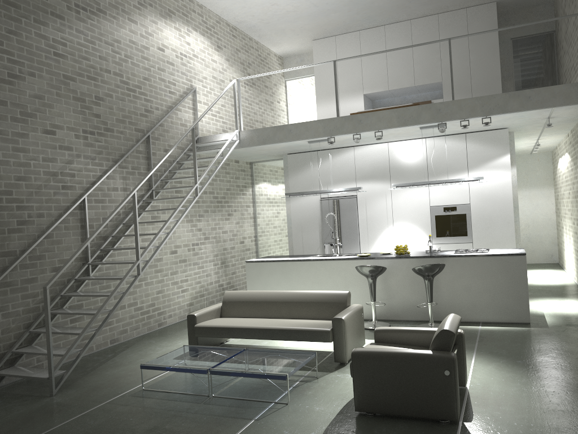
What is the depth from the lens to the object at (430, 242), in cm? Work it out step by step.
Opposite edges: (430, 234), (430, 253)
Physical size parallel to the image plane ≈ 30.6 cm
Size in pixels = 253 - 234 = 19 px
Focal length ≈ 500 px
Depth = focal length · physical size / size in pixels = 500 · 30.6 / 19 = 805.3 cm
